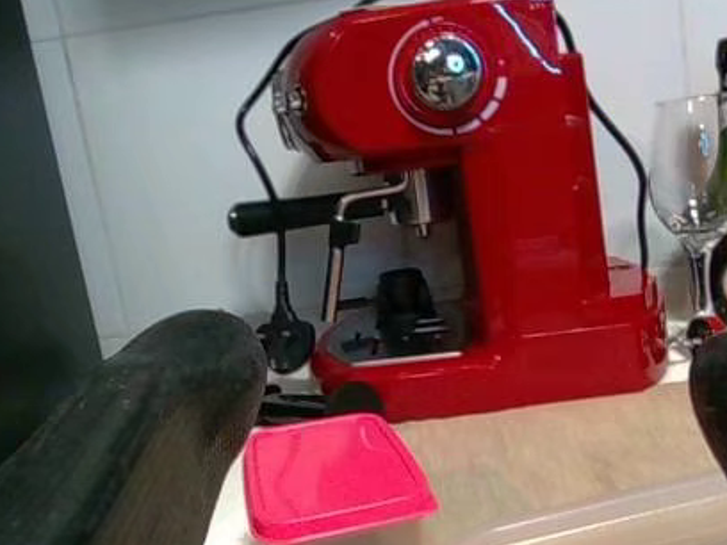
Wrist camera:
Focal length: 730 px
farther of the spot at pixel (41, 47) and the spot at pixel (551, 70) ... spot at pixel (41, 47)
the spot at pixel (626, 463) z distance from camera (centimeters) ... 38.7
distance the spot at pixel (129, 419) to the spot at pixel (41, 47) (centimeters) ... 70.8
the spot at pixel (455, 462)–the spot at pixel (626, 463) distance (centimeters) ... 10.0
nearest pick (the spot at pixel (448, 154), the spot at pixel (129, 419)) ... spot at pixel (129, 419)
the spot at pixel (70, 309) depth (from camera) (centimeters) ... 65.3
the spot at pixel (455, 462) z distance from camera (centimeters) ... 42.9
